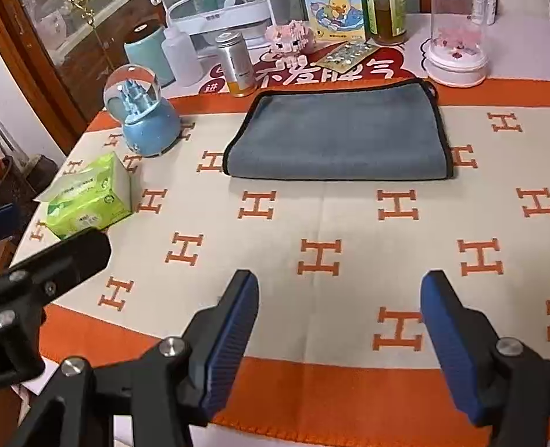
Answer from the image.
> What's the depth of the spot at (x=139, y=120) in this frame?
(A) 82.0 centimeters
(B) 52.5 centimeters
(B)
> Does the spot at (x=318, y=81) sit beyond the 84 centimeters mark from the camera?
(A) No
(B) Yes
(A)
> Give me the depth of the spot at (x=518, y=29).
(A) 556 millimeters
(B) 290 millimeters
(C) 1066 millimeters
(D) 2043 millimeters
(A)
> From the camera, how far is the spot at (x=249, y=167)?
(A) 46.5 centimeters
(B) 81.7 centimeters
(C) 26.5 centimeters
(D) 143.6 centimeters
(A)
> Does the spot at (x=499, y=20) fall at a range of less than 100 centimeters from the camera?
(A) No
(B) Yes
(B)
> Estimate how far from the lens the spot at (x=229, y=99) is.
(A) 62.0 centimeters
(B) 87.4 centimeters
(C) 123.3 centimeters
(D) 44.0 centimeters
(A)
